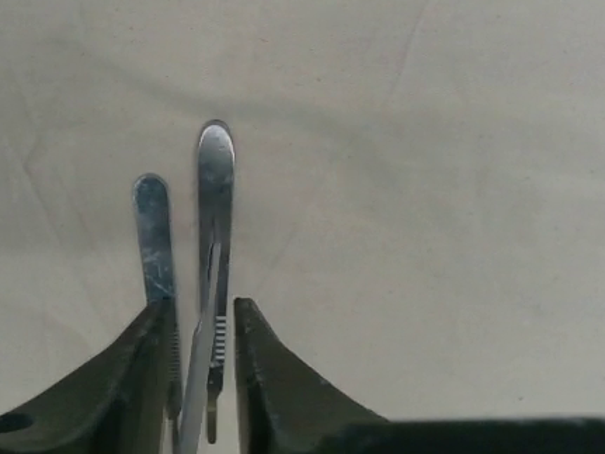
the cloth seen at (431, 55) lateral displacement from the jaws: right by 69 millimeters
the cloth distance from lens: 166 millimeters
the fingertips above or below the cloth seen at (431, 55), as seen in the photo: below
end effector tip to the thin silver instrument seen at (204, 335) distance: 45 millimeters
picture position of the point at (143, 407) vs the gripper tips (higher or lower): lower
